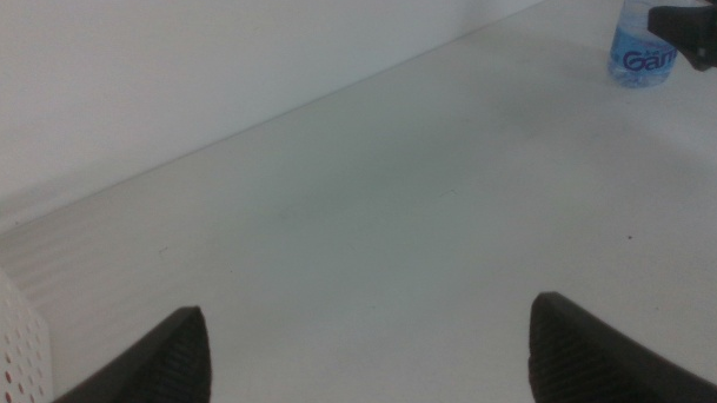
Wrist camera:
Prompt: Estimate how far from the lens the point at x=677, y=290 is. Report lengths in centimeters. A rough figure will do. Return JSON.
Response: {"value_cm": 42}

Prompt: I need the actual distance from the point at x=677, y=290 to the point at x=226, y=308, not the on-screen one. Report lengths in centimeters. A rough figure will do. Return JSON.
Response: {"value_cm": 37}

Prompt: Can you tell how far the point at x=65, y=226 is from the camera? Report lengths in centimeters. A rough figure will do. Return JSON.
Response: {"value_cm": 57}

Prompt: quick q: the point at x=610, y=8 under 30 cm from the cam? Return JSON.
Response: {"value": false}

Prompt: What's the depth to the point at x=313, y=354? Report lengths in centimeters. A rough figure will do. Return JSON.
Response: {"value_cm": 43}

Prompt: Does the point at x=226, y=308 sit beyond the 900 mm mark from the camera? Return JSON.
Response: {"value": false}

